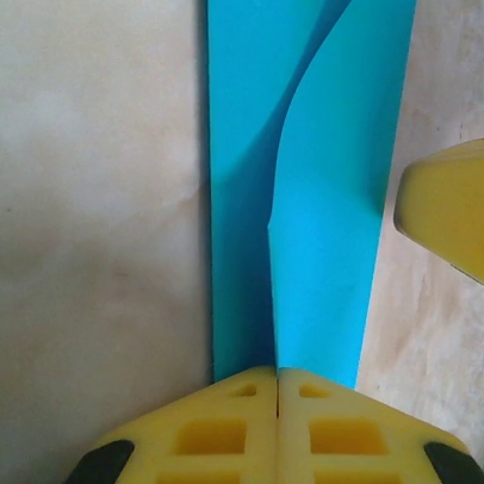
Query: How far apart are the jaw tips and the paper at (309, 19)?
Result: 3.1 inches.
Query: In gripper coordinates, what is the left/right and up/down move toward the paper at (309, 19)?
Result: Right: 0.3 inches, up: 2.6 inches.
